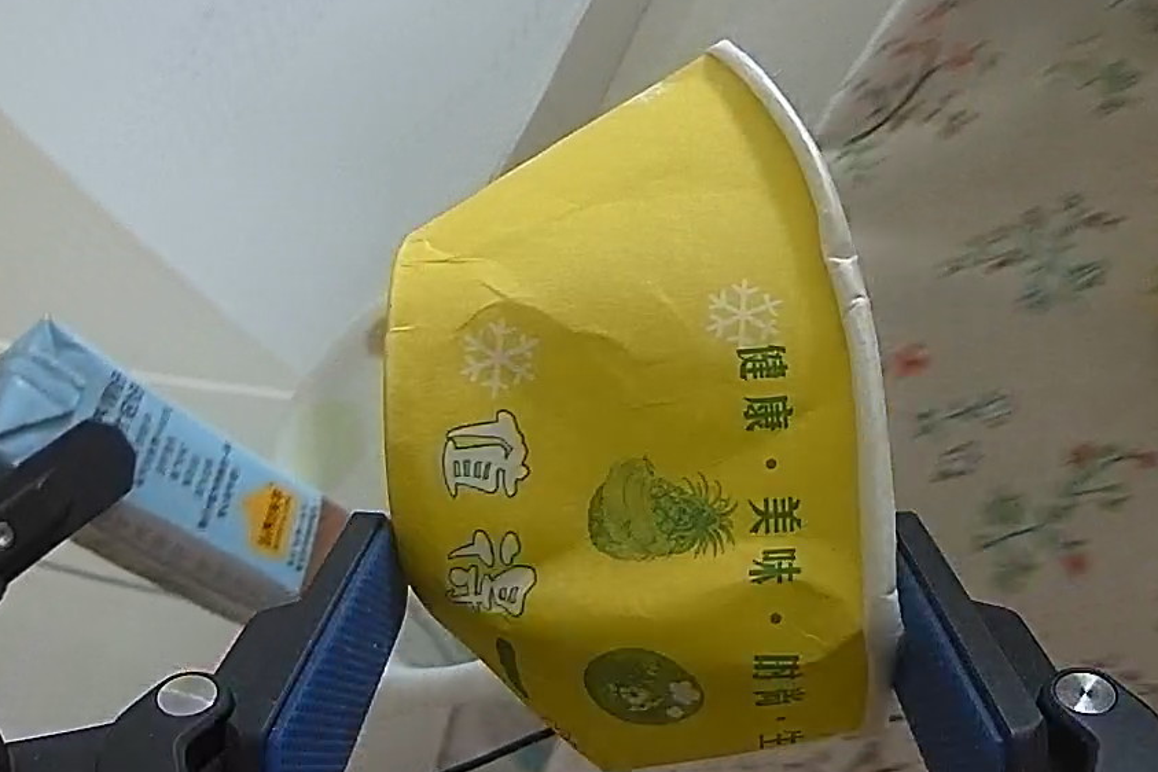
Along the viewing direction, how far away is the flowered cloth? 217 millimetres
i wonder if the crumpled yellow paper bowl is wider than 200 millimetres no
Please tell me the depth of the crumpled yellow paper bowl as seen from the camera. 108 millimetres
